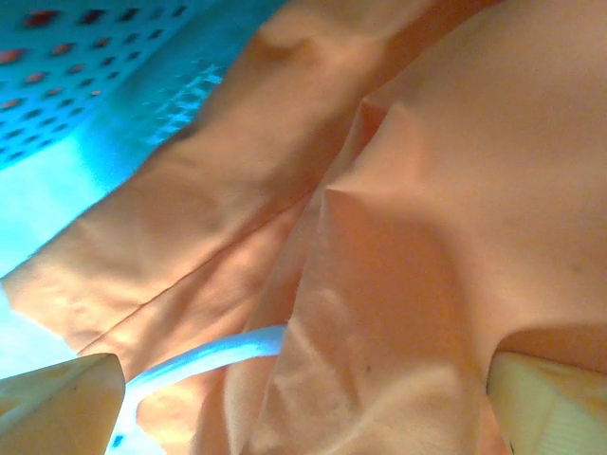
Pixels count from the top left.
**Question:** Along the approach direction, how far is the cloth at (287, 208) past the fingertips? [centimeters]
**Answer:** 3.2 centimeters ahead.

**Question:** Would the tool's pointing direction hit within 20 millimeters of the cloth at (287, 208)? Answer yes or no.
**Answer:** No

